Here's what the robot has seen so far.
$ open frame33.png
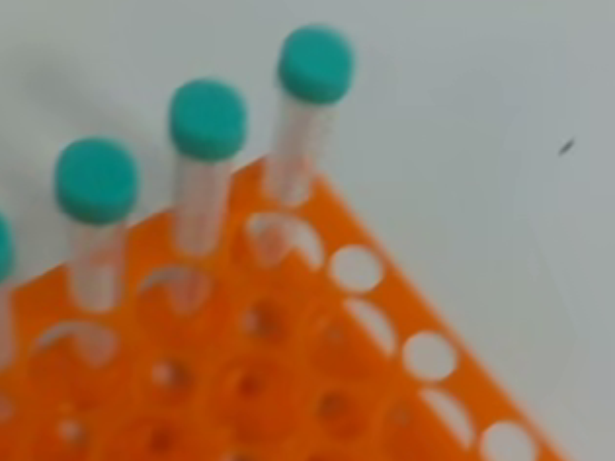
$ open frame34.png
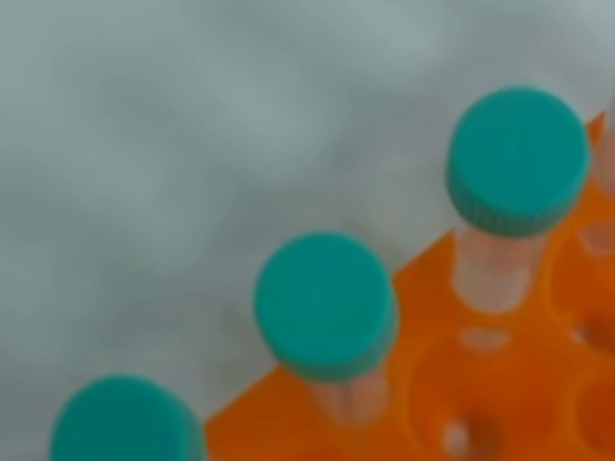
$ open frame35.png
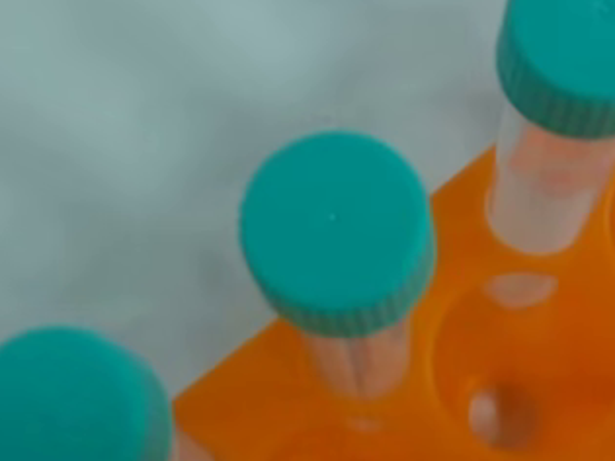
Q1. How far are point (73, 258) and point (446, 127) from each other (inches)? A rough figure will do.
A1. 3

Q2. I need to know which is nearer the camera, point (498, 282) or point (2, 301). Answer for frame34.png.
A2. point (498, 282)

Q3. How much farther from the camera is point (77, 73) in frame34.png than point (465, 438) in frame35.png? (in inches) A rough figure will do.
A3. 5

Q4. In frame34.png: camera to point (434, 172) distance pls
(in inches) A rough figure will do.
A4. 12

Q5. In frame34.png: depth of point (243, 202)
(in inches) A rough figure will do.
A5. 12

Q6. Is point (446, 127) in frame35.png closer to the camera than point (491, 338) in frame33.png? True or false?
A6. True

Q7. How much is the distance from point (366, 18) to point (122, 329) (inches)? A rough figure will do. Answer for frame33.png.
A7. 8

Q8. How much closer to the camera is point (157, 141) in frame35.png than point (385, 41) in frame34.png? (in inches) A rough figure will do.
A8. 2

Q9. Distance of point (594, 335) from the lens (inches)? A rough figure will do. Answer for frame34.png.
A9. 11

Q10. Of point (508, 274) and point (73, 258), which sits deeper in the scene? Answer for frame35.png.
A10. point (73, 258)

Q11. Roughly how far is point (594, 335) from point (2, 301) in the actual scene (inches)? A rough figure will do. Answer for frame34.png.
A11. 6

